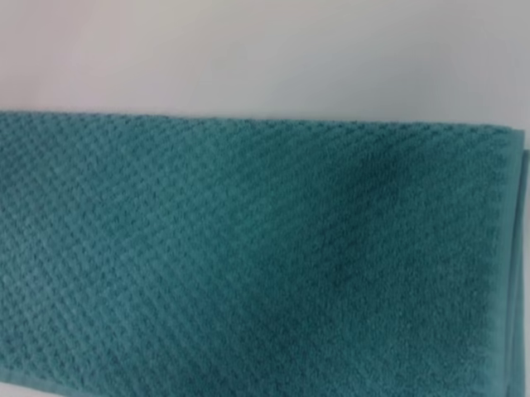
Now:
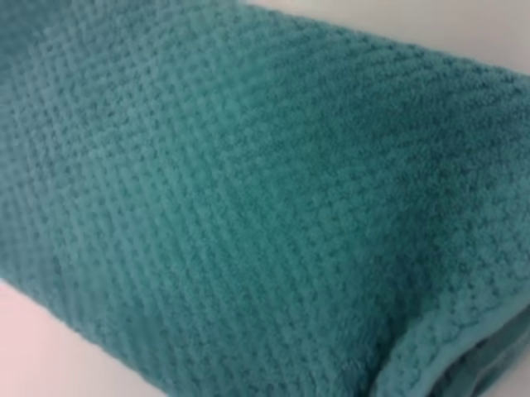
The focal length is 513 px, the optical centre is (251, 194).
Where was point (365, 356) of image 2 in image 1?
out of view
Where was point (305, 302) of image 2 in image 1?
out of view
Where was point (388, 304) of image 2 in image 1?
out of view
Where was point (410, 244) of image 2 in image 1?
out of view
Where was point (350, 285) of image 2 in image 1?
out of view
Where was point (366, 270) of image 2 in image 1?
out of view
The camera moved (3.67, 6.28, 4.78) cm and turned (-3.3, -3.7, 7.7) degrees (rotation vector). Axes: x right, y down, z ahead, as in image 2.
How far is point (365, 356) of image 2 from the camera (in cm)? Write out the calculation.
Same point in image 1: out of view, so can't triangulate
Estimated depth ~ 20.5 cm
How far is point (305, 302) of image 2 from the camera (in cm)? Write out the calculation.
Same point in image 1: out of view, so can't triangulate
Estimated depth ~ 21.2 cm
